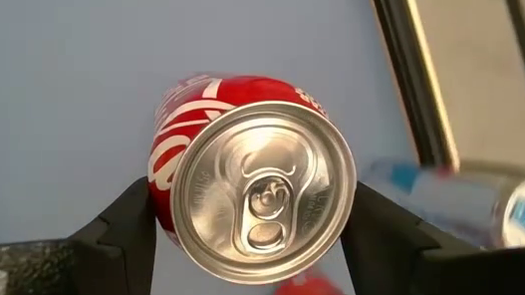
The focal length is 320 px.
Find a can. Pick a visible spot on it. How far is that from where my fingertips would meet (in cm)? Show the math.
Where the fingertips would meet: at (252, 195), depth ≈ 10.9 cm
Can: at (253, 174), depth ≈ 8.6 cm
Ahead = object depth - fingertip depth = 8.6 - 10.9 = -2.3 cm
Right of the fingertips ≈ -0.2 cm
Down from the fingertips ≈ -0.9 cm
Total distance = sqrt(ahead^2 + right^2 + down^2) = sqrt((-2.3)^2 + (-0.2)^2 + (-0.9)^2) = 2.5 cm
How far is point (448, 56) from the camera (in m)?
0.337
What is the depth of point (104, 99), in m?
0.259
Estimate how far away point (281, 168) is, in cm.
8.6
